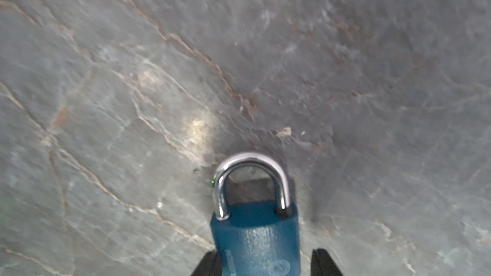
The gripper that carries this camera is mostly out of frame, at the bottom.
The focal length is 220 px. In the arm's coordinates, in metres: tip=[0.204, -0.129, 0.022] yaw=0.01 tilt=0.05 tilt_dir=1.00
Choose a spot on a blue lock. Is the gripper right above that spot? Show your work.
Blue lock: at (255, 244)
Spot straight below the gripper: (260, 265)
Error right in the image ≈ -0.002 m
Error up in the image ≈ 0.011 m
Image right, in the arm's axes = (cos(yaw), sin(yaw)) = (cos(0.01), sin(0.01)) = (1.000, 0.010)
Image up, in the arm's axes = (-sin(yaw), cos(yaw)) = (-0.010, 1.000)
Move = error right * image right + error up * image up = -0.002 * (1.000, 0.010) + 0.011 * (-0.010, 1.000) = (-0.002, 0.011) m
Goal = tip + move = (0.204, -0.129) + (-0.002, 0.011) = (0.202, -0.118) m
Length of the move = sqrt((-0.002)^2 + 0.011^2) = 0.011 m
Lined up (within 0.02 m)? 0.011 < 0.02, so yes
